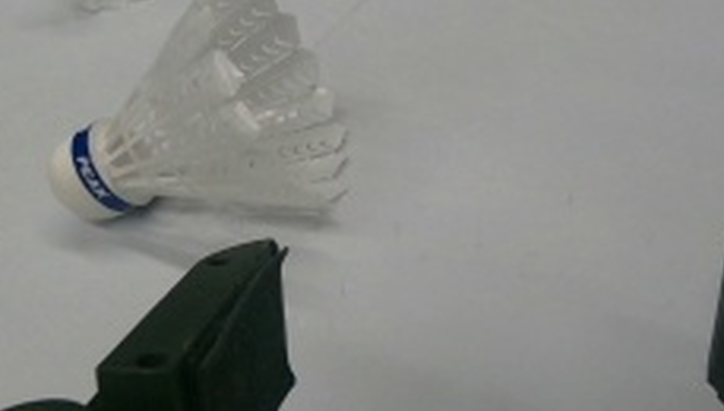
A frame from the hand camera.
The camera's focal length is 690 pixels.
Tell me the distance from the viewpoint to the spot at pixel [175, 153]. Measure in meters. 0.179 m.
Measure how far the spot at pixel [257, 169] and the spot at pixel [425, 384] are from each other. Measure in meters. 0.068 m.
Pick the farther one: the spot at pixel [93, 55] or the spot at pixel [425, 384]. The spot at pixel [93, 55].
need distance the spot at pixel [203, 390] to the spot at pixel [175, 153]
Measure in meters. 0.116 m.
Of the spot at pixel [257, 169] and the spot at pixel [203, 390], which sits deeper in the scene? The spot at pixel [257, 169].
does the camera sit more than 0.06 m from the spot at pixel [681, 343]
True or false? True.
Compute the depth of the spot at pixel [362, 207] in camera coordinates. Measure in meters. 0.190 m.
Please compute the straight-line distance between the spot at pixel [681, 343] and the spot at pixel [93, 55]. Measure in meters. 0.253 m.
